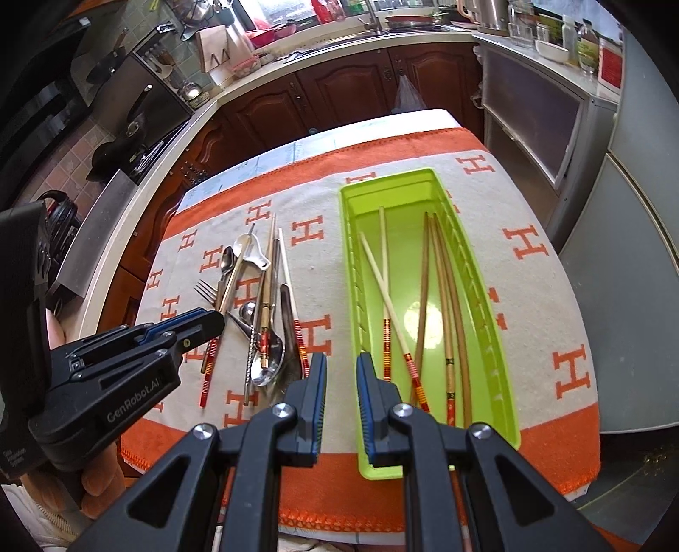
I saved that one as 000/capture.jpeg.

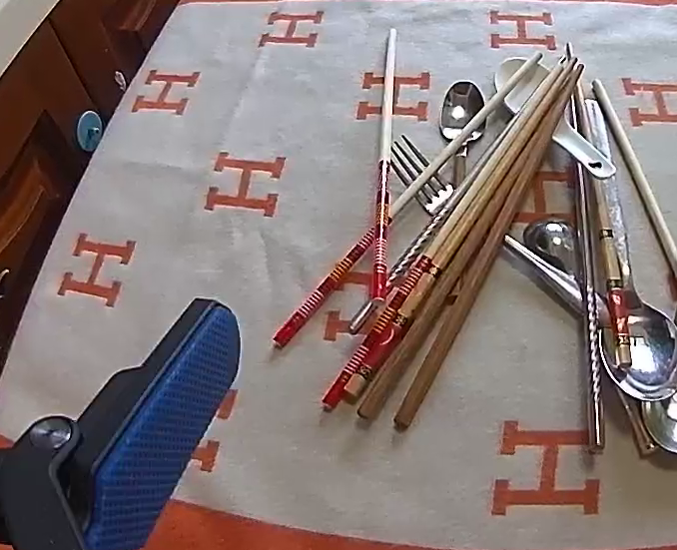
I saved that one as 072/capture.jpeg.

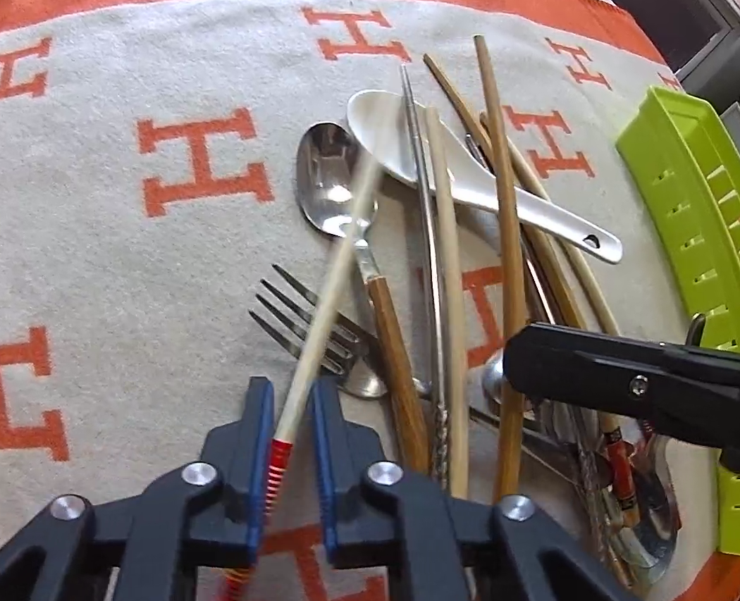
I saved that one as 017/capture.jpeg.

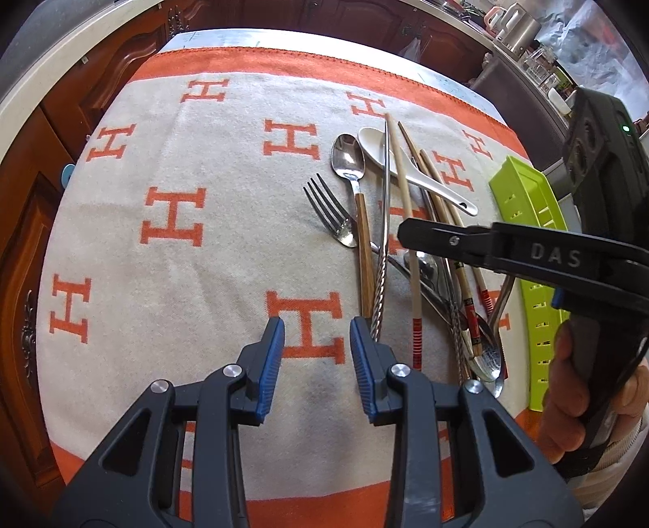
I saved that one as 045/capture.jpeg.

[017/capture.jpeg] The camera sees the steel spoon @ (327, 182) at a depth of 14.9 cm.
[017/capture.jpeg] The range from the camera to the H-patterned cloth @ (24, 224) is 11.5 cm.
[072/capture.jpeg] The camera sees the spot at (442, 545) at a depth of 25.1 cm.
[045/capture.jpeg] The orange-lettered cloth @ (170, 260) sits 13.8 cm from the camera.
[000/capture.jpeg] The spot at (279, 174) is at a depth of 43.7 cm.
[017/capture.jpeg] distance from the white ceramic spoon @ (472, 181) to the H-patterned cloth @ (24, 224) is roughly 17.1 cm
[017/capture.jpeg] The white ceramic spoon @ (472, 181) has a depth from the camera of 16.7 cm.
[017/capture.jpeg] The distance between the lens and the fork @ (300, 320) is 13.8 cm.
